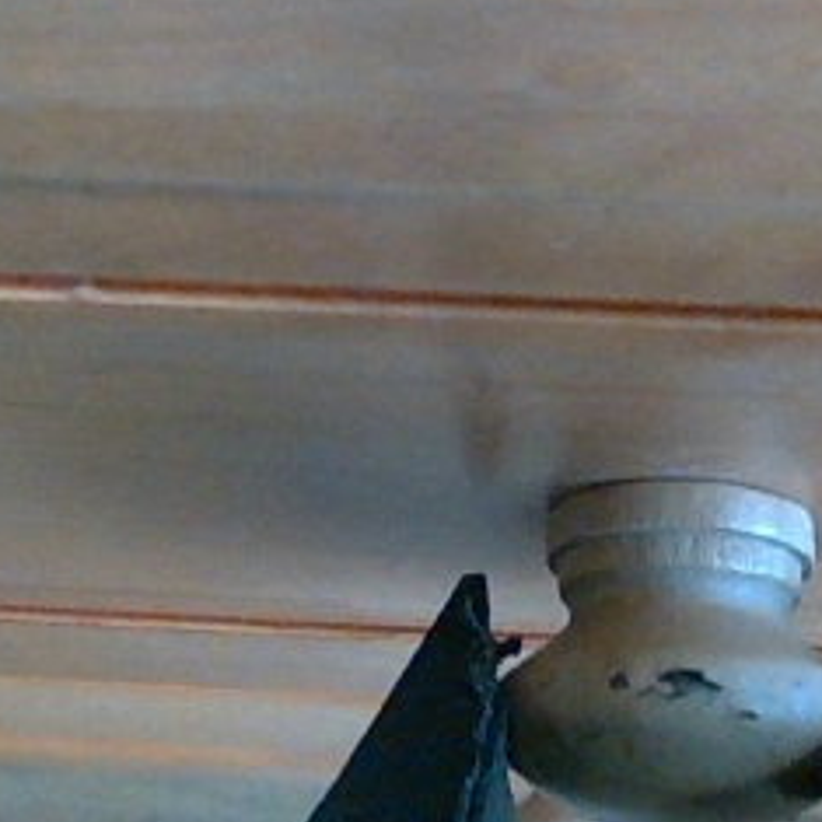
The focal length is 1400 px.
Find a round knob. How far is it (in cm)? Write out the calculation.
Position in the image: (673, 711)
Endpoints: (533, 655), (816, 655)
Apparent size = 816 - 533 = 283 px
Physical size ~ 1.7 cm
Depth = focal length * physical size / apparent size = 1400 * 1.7 / 283 = 8.4 cm
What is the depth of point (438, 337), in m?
0.07
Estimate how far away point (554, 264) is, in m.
0.07
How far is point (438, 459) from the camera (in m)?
0.09
